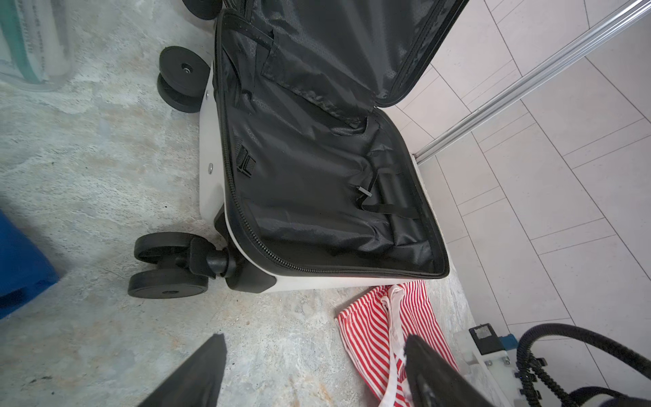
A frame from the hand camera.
(1) Should a hand pushing the wheel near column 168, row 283 toward the gripper rest on its right side, camera's view?
Solution: no
(2) Viewed in portrait after an anticlockwise quarter-turn, does the wheel lie toward the bottom or top?
Solution: bottom
